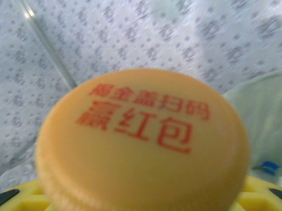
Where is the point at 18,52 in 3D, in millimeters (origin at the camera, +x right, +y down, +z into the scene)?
(-476, -206, 657)

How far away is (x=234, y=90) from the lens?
25.5 cm

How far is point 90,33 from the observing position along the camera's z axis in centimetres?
60.0

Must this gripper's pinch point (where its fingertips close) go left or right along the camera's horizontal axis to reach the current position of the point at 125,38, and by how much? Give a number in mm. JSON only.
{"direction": "left", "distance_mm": 51}

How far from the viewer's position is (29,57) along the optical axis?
2.270ft

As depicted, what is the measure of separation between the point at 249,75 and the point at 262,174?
0.799 feet

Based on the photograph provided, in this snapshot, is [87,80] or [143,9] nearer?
[143,9]

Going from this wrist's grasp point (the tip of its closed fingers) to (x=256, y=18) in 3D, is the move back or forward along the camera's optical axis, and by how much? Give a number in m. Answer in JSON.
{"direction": "forward", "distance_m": 0.260}

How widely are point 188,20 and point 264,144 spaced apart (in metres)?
0.33

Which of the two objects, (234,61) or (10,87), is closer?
(234,61)

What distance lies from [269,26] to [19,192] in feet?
1.53

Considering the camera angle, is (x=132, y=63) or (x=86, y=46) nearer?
(x=132, y=63)

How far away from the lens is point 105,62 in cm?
66.8

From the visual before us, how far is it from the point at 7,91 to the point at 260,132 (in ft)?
2.67

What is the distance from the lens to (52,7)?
1.977 feet

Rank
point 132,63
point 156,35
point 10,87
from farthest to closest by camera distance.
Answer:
point 10,87
point 132,63
point 156,35

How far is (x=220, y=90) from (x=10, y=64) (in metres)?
0.75

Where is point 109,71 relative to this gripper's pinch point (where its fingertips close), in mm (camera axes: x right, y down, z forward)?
(-128, -175, 599)

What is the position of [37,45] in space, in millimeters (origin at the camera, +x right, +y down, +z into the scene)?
(-436, -250, 711)

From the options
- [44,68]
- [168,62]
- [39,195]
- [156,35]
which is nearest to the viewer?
[39,195]

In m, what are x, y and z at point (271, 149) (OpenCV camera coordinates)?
(0.281, 0.094, 0.367)

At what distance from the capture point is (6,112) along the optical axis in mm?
660

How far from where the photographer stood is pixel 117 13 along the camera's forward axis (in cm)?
49.8

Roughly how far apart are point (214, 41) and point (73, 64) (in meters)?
0.61

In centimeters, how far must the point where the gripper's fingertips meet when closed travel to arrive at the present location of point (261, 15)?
41.3

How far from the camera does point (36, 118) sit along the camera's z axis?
761 mm

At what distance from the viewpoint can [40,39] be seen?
713mm
